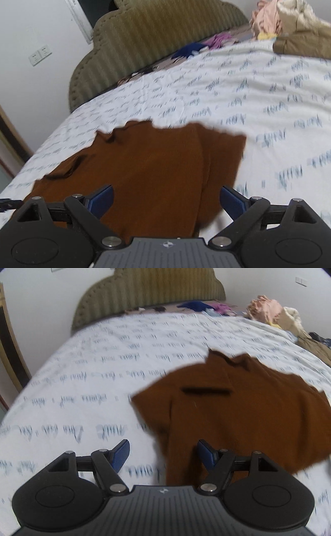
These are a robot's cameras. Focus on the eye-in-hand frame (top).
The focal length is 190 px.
[INFO] direct distance the padded olive headboard located at (159, 35)–pixel (121, 168): 1439 millimetres
[INFO] distance from pixel (199, 105) to pixel (156, 44): 1270 millimetres
[INFO] the padded olive headboard located at (159, 35) or pixel (250, 221) in front: pixel (250, 221)
